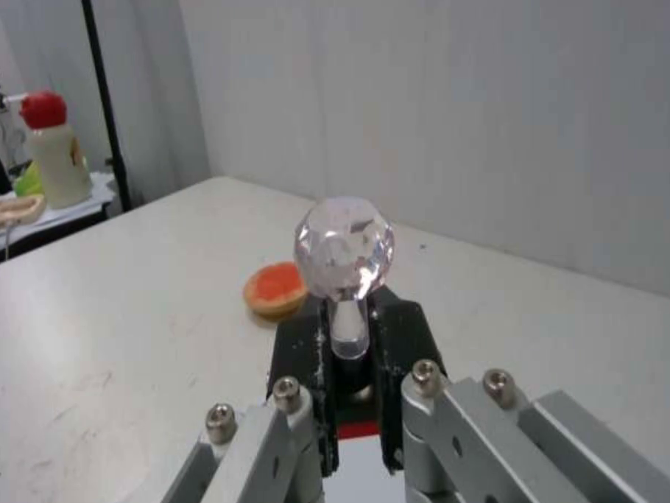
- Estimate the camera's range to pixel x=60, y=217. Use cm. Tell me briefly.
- It's about 82.5 cm away.
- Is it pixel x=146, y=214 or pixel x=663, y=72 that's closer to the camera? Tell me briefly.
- pixel x=663, y=72
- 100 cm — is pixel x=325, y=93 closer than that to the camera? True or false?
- true
